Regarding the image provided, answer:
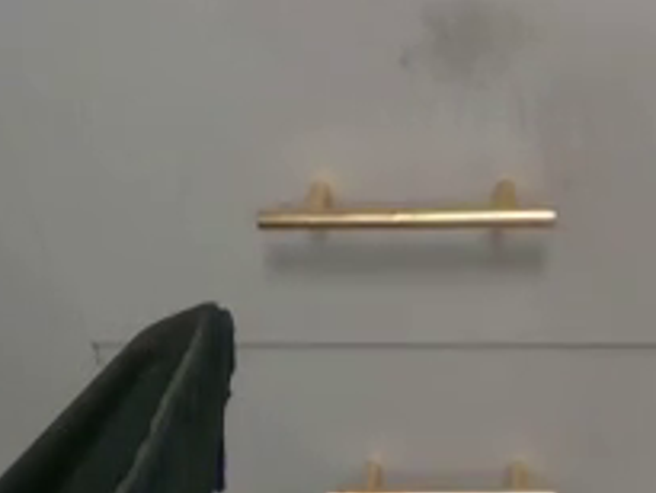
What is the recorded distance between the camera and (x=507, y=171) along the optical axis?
0.555 metres

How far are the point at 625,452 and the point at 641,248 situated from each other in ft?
0.601

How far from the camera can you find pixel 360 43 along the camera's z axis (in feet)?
1.714

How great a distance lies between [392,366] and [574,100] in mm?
222

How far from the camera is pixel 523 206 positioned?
0.567 m

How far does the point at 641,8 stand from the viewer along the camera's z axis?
486mm

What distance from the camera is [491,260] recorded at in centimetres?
59.5

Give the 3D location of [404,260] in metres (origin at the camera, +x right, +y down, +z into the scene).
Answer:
(0.046, 0.008, 0.605)

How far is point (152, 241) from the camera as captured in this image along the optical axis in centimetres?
62.6

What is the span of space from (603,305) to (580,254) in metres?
0.042

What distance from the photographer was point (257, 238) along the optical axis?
2.008ft

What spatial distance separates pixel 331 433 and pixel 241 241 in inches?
6.64

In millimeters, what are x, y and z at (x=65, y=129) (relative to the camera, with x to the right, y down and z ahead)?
(-128, -57, 584)

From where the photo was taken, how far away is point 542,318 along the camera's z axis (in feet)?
2.029

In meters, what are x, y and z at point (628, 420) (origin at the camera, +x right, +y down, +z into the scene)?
(0.198, 0.114, 0.665)

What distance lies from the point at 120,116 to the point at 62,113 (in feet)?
0.094

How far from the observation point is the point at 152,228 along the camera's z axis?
2.030 feet

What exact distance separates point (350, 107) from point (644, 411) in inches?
11.19
